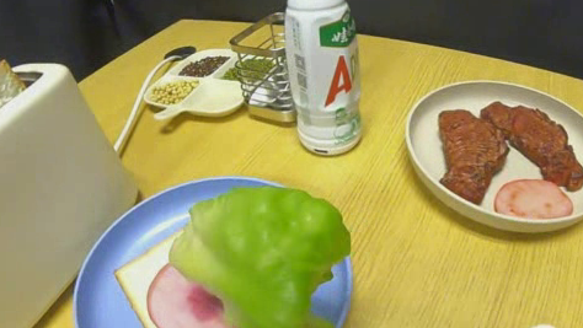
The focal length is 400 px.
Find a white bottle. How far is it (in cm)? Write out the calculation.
Position in the image: (324, 54)
Endpoints: (286, 59), (356, 53)
Apparent span = √((356 - 286)² + (59 - 53)²) = 70 px
Actual span ≈ 5.8 cm
Distance from the camera = focal length · actual span / apparent span = 400 · 5.8 / 70 = 33.1 cm
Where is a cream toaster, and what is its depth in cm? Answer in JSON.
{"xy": [1, 205], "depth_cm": 22.4}
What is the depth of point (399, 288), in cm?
26.1
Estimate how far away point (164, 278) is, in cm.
25.8
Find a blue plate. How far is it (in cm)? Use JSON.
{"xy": [124, 249], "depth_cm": 30.4}
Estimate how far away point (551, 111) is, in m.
0.354
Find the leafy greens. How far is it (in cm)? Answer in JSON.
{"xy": [261, 254], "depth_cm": 15.2}
